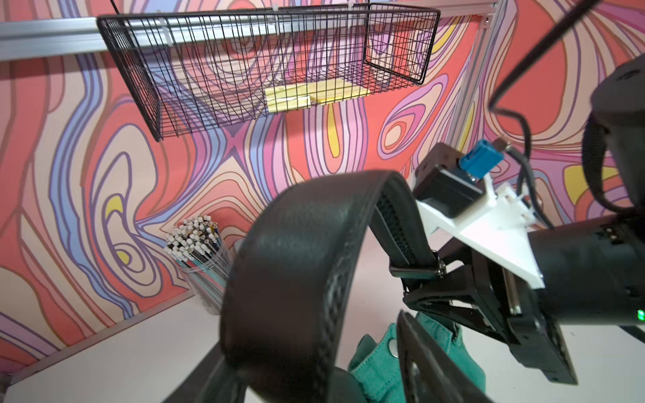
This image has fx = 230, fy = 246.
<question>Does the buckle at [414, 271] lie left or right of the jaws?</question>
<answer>right</answer>
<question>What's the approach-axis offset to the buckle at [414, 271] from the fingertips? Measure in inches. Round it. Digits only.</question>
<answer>3</answer>
